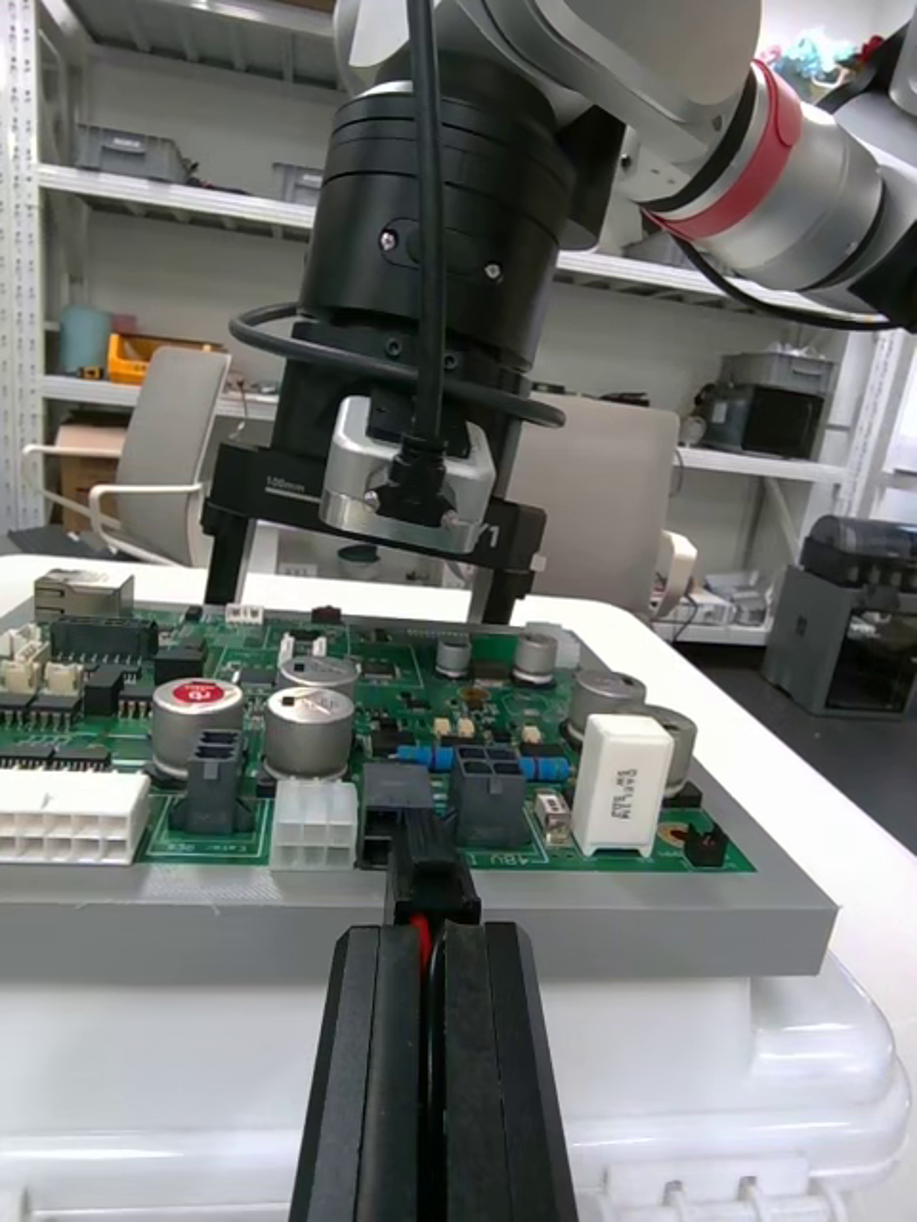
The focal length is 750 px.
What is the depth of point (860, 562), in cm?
246.6
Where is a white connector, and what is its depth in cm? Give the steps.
Location: (42, 816)
Endpoints: (73, 864), (75, 774)
Apparent span = sqrt((75 - 73)^2 + (864 - 774)^2) = 90 px
Physical span ≈ 1.6 cm
Distance = focal length * physical span / apparent span = 750 * 1.6 / 90 = 13.3 cm
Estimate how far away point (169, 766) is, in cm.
15.0
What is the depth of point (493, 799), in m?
0.138
